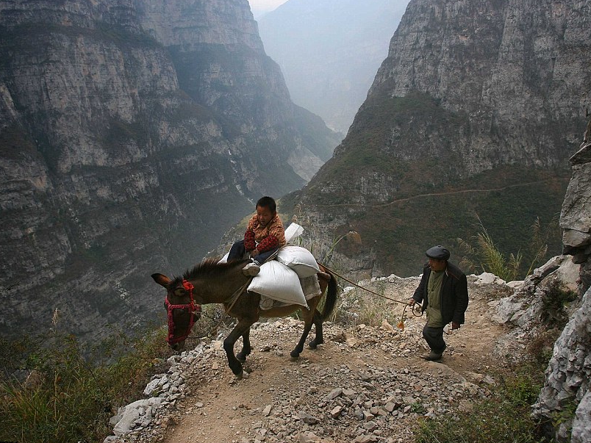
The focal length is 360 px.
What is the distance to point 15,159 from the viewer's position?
143 feet

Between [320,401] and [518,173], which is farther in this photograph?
[518,173]

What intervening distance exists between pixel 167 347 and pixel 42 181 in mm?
51607

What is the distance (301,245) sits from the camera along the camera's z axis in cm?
671

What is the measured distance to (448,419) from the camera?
3.66 metres

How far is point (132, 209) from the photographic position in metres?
59.8

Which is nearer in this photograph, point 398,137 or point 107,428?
point 107,428

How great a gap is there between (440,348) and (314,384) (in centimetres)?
208

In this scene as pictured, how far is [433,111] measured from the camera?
174 feet

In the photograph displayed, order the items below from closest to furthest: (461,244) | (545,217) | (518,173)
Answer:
(461,244) → (545,217) → (518,173)

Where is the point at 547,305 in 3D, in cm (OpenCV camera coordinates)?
(406, 135, 583)

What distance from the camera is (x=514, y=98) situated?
49734 mm

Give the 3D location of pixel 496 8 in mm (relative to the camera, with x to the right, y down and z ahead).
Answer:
(29099, -30849, 52628)

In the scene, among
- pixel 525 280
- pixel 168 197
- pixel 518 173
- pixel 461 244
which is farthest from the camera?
pixel 168 197

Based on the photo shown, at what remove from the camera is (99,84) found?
199 feet

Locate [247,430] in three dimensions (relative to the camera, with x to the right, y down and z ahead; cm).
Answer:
(-55, 238, 408)

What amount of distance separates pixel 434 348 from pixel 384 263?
32.5 m

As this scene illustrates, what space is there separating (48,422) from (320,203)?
41750 millimetres

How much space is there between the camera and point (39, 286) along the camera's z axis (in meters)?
39.7

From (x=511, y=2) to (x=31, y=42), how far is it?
68410mm

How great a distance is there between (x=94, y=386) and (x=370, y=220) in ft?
130

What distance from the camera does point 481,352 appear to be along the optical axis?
5.93 metres

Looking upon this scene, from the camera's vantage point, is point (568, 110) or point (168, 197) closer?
point (568, 110)
